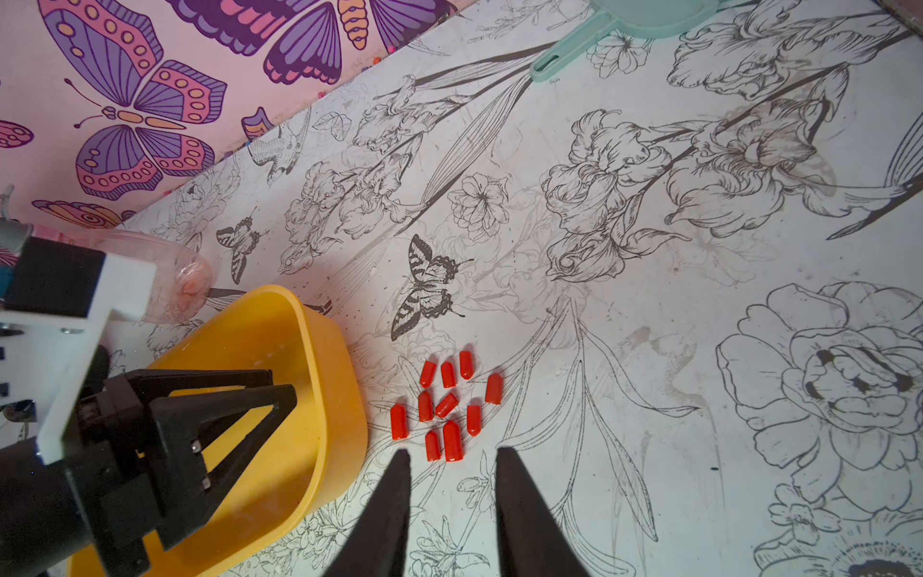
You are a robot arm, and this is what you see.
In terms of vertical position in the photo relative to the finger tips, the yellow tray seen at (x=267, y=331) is further up.
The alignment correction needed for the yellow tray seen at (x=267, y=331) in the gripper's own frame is 166 mm to the left and 76 mm down.
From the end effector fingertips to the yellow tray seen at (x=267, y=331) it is 253 mm.
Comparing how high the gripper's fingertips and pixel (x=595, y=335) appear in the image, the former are lower.
